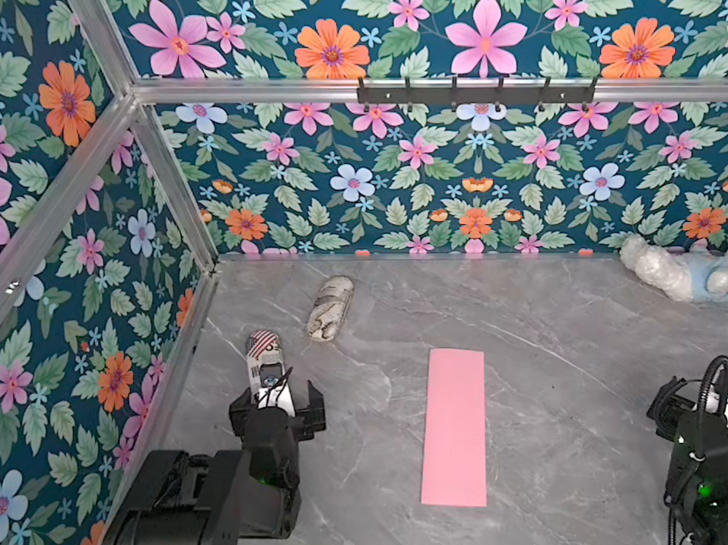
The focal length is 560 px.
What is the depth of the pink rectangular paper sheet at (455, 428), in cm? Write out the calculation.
Edges: (424, 428), (486, 428)
Actual span ≈ 10.8 cm
Span in the image = 486 - 424 = 62 px
Distance from the camera = focal length * actual span / span in the image = 560 * 10.8 / 62 = 97.5 cm
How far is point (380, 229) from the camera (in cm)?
120.9
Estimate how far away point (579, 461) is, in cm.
93.5
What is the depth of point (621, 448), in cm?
94.3
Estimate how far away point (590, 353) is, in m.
1.077
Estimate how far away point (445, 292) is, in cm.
116.6
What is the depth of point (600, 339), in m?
1.093
